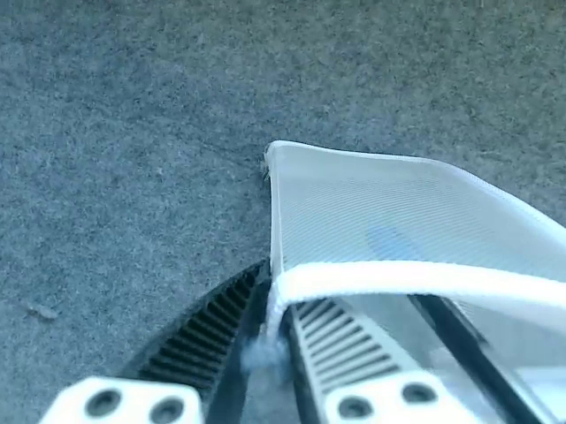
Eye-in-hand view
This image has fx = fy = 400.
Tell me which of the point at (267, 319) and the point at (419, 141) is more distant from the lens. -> The point at (419, 141).
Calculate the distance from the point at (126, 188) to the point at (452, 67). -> 25.7 cm.
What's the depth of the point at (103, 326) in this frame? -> 28.5 cm.
